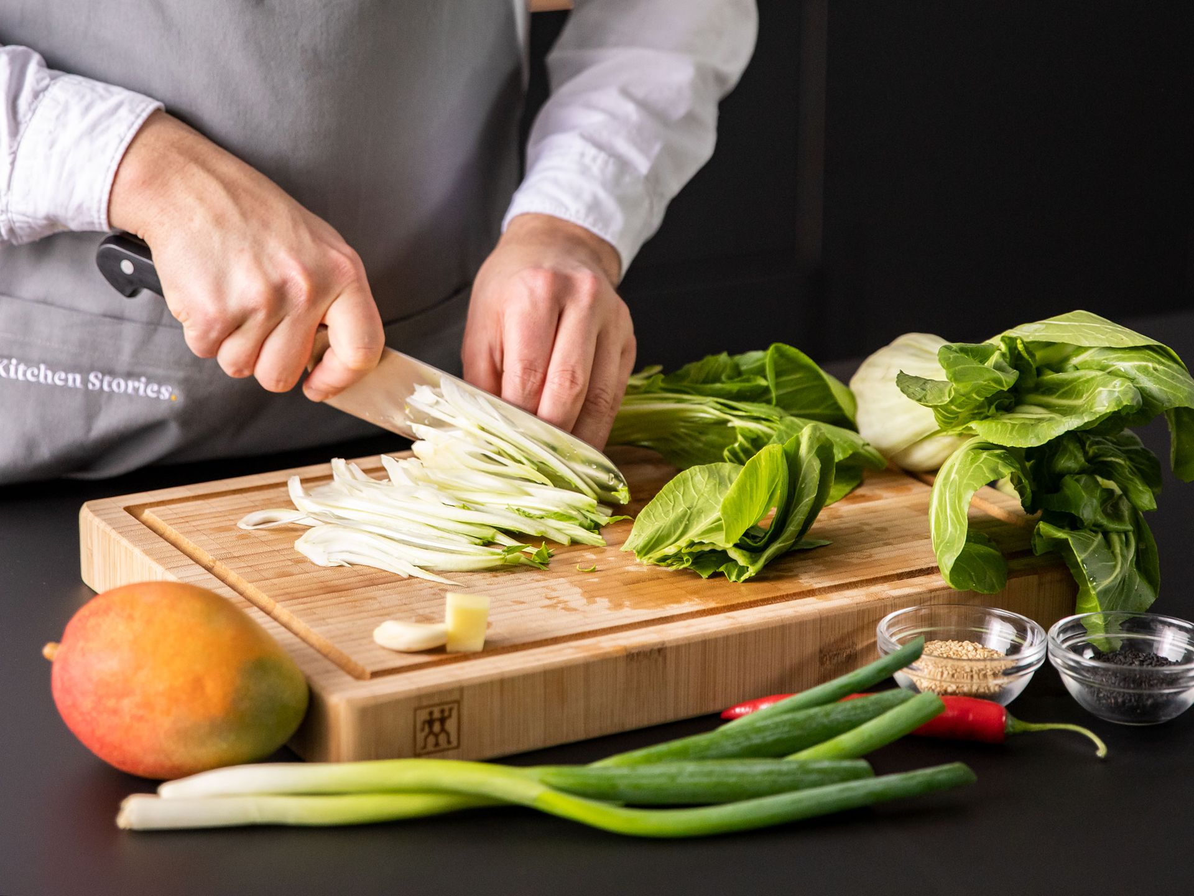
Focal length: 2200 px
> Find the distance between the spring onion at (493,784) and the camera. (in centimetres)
86.4 cm.
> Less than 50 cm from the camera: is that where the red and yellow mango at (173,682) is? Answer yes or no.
No.
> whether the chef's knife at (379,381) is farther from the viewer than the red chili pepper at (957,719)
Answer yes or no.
Yes.
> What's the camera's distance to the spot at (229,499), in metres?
1.182 m.
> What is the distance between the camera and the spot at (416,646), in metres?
0.962 m.
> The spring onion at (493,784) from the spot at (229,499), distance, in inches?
14.5 in.
